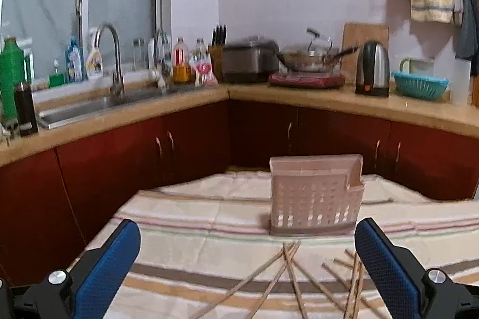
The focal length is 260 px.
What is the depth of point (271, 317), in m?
0.317
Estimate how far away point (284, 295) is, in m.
0.356
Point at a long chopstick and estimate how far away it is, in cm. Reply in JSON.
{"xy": [289, 260], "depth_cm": 42.4}
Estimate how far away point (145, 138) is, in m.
0.862
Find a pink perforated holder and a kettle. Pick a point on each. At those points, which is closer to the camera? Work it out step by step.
Pink perforated holder: at (317, 193), depth ~ 45.3 cm
Kettle: at (374, 58), depth ~ 87.6 cm
Compare the depths: 45.3 < 87.6
Closer to the camera: pink perforated holder
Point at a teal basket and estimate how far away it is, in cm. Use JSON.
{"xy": [420, 87], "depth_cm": 90.0}
